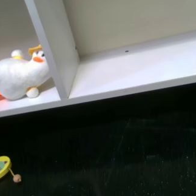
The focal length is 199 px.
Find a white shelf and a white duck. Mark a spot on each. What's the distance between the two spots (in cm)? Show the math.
White shelf: pixel (165, 57), depth ≈ 36.6 cm
White duck: pixel (16, 77), depth ≈ 33.9 cm
Difference across the image ≈ 26.8 cm
Depth difference = 36.6 - 33.9 = 2.7 cm
Total distance = √(difference across the image² + depth difference²) = √(26.8² + 2.7²) = 26.9 cm
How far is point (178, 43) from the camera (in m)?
0.41
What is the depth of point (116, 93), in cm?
31.0
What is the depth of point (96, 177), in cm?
28.2
